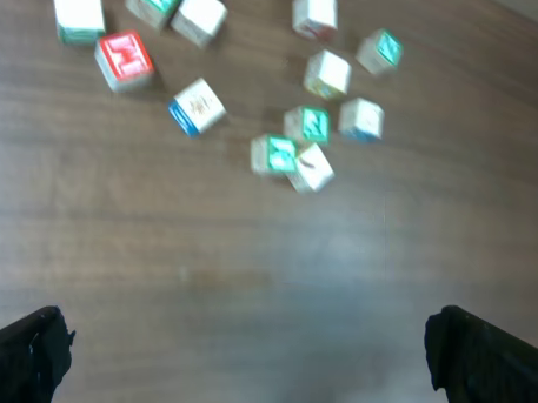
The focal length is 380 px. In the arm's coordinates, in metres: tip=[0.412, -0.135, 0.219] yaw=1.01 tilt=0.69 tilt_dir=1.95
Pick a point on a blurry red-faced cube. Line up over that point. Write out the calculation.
Blurry red-faced cube: pixel (125, 60)
Going straight down, the gripper lands at: (126, 254)
Offset right in the picture ≈ -0.010 m
Offset up in the picture ≈ 0.144 m
Picture right, in the arm's axes = (cos(yaw), sin(yaw)) = (cos(1.01), sin(1.01)) = (0.532, 0.847)
Picture up, in the arm's axes = (-sin(yaw), cos(yaw)) = (-0.847, 0.532)
Move = offset right × picture right + offset up × picture up = -0.010 × (0.532, 0.847) + 0.144 × (-0.847, 0.532) = (-0.127, 0.068) m
New position = tip + move = (0.412, -0.135) + (-0.127, 0.068) = (0.285, -0.067) m
Length of the move = √((-0.127)² + 0.068²) = 0.144 m
Lined up before moving (within 0.02 m)? 0.144 ≥ 0.02, so no
